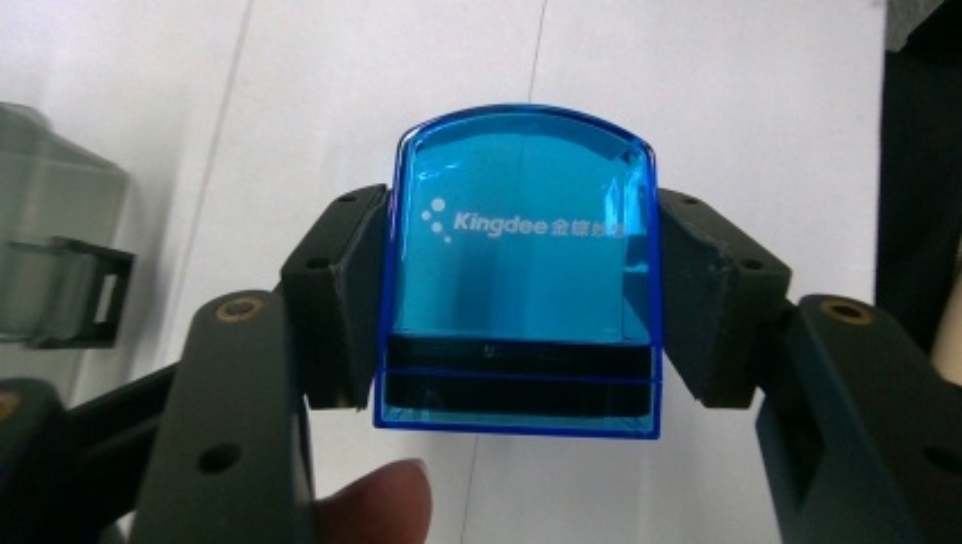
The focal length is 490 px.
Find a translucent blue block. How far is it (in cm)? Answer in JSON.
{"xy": [522, 313], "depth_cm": 8.3}
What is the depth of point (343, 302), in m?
0.075
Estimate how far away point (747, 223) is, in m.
0.152
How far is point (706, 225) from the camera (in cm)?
8.7
